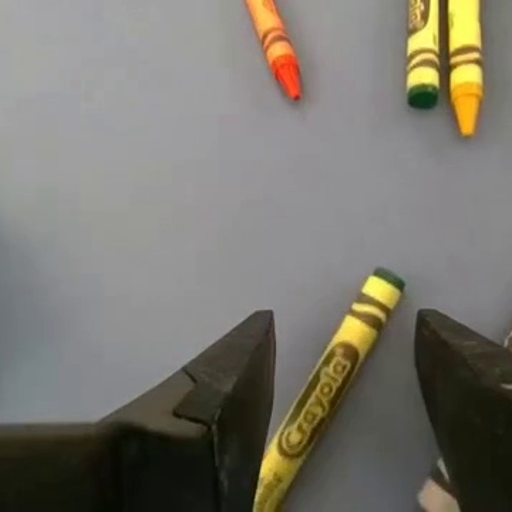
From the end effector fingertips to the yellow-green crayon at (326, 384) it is 13 millimeters.
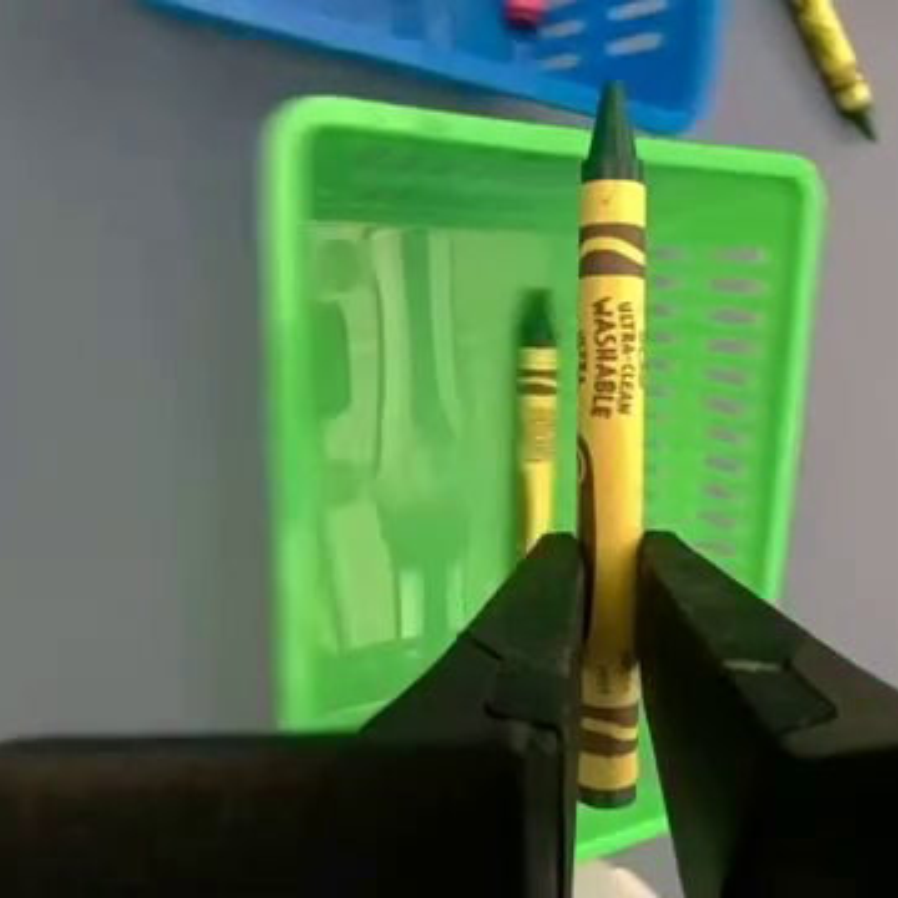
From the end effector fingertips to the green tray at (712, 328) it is 107 millimeters.
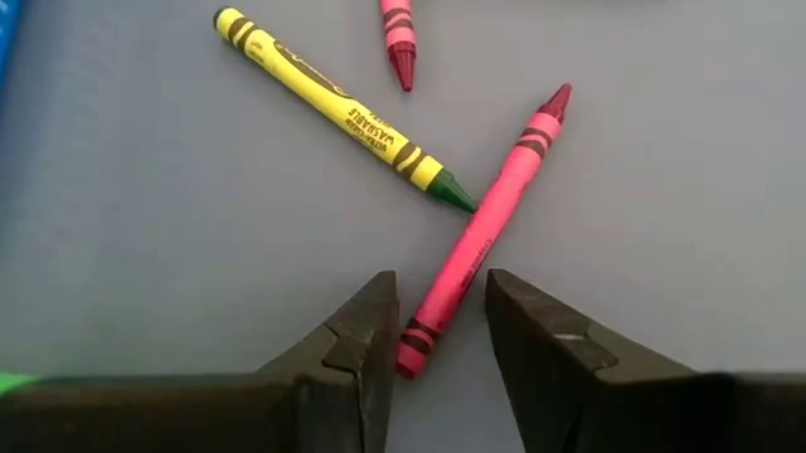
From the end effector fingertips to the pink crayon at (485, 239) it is 19 millimeters.
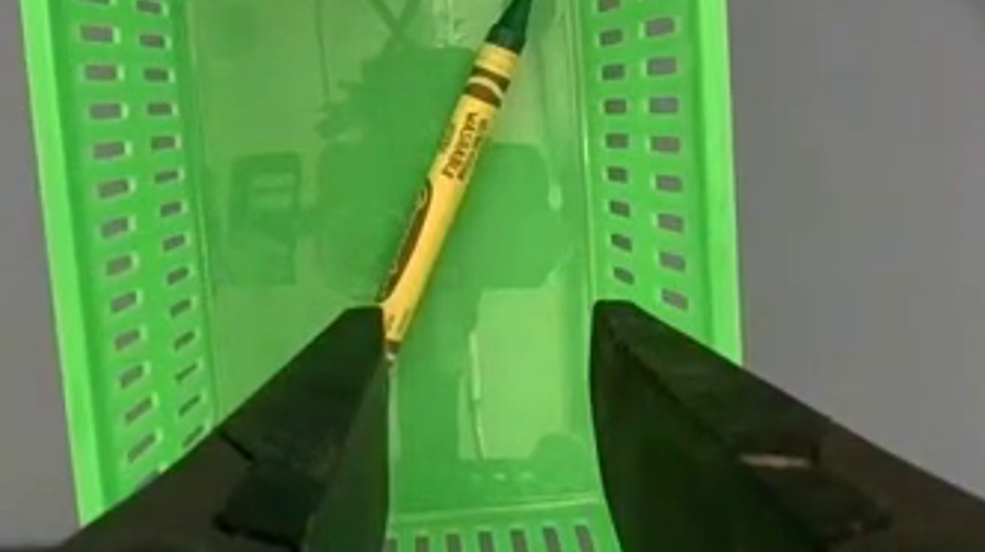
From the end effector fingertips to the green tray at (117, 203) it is 92 millimeters.
